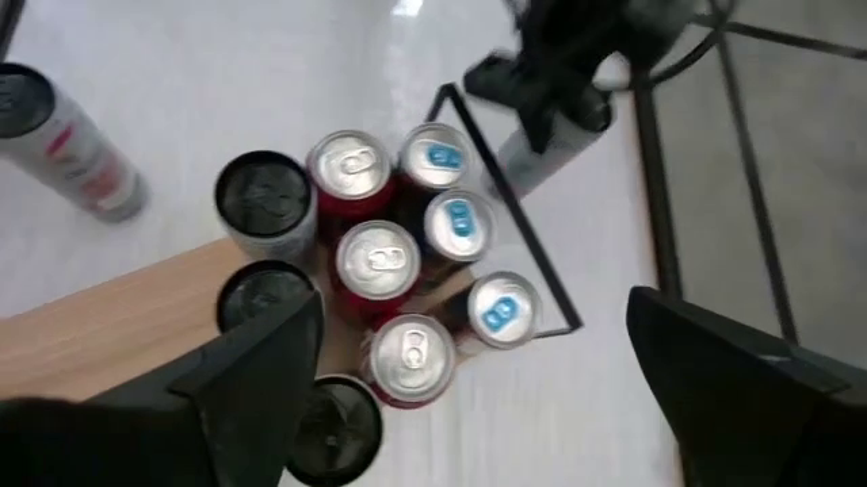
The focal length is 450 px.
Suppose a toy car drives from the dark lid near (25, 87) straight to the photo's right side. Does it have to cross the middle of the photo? Yes.
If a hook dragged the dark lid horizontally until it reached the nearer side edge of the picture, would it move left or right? Left.
